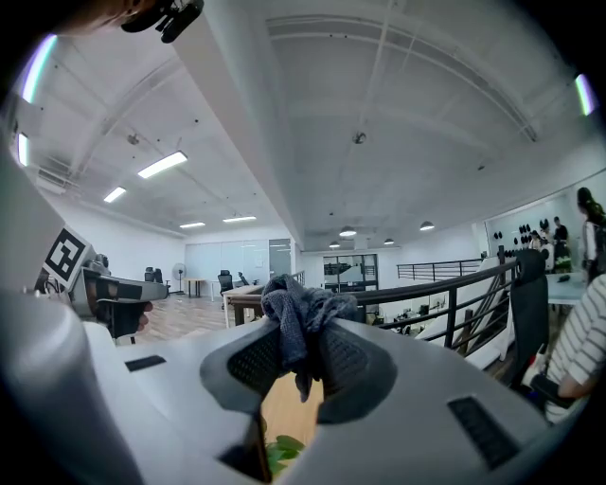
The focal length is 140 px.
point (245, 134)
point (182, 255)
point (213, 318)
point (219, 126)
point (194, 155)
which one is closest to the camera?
point (245, 134)

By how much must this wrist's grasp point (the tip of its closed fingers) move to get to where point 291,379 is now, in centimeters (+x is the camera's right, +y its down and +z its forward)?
(-3.9, 45.6, 32.0)

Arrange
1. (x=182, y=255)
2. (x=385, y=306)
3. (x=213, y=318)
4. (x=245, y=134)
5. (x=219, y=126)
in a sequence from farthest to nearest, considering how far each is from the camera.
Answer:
(x=385, y=306) → (x=182, y=255) → (x=213, y=318) → (x=219, y=126) → (x=245, y=134)

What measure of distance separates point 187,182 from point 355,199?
4.917 m

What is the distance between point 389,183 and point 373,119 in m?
2.083

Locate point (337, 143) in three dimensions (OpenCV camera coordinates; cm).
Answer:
(64.4, -192.5, 231.5)

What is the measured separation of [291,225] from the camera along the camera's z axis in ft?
10.450

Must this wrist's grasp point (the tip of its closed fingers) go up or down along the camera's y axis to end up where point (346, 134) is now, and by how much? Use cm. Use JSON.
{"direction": "up", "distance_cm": 203.0}

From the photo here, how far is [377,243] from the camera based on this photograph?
20.833 feet

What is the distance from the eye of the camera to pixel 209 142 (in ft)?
6.846

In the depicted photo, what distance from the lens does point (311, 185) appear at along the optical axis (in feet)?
11.930

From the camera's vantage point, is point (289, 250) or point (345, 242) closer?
point (289, 250)

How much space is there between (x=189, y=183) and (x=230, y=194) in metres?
1.228

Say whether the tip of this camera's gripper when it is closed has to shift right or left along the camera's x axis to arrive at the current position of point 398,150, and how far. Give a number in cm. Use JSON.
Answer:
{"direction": "right", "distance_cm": 196.2}

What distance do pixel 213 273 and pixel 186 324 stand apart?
280.4cm

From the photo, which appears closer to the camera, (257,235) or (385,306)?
(257,235)

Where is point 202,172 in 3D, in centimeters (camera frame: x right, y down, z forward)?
(-247.4, -179.2, 285.5)

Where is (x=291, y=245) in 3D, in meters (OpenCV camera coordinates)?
(-0.436, -0.003, 5.147)

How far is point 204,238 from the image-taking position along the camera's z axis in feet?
16.671

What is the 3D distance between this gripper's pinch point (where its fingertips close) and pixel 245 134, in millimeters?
1214

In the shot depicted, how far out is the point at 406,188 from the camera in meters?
3.557

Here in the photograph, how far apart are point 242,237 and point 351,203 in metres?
4.087

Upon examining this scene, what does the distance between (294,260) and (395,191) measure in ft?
13.110

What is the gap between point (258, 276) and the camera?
4925 millimetres

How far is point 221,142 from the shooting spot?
2.154m

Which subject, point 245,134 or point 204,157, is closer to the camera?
point 245,134

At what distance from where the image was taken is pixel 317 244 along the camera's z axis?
6759 mm
